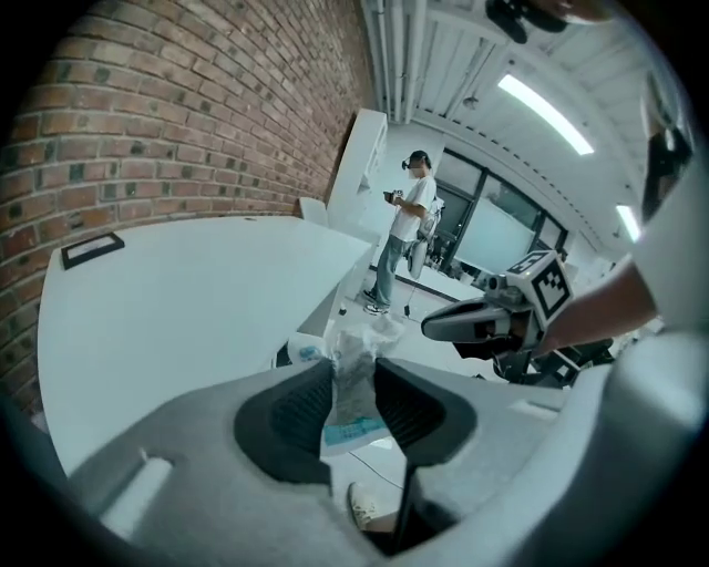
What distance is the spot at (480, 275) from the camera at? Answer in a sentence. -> In camera coordinates, the spot at (480, 275) has a depth of 2.97 m.
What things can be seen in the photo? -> There is a white table, a brick wall, a standing person, a plastic bag, a hand-held gripper with black-and-white markers, ceiling lights and windows.
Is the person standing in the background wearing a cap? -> Yes, a dark cap
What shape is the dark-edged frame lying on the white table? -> Rectangular
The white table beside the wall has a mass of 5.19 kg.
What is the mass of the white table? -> The white table has a mass of 5.19 kg.
